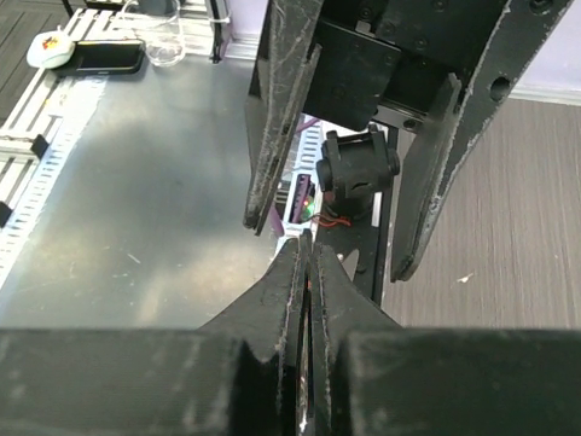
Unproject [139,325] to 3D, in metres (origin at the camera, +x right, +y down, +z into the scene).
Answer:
(-0.180, 0.128, 0.581)

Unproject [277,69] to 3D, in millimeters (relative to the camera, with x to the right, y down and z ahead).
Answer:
(-5, -53, 166)

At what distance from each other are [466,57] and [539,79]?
70.0 centimetres

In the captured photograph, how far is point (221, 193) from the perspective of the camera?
0.663 meters

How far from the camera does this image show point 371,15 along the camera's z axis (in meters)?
0.186

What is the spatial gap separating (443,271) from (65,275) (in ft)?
1.572

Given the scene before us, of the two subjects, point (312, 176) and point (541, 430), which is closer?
point (541, 430)

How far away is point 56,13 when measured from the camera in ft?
6.875

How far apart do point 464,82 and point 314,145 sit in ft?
1.698

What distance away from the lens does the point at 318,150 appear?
2.242ft

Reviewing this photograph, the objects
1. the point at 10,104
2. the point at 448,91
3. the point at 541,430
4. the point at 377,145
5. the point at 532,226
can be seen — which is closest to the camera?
the point at 541,430

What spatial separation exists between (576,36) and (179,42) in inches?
24.71

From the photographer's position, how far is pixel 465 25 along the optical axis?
17.5 centimetres

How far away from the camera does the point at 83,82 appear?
30.79 inches

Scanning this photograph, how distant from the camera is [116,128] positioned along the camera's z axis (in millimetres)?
732

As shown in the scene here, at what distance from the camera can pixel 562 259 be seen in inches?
22.99

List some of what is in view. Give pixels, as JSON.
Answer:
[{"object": "glass", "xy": [154, 25]}]

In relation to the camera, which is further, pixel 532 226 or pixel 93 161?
pixel 93 161
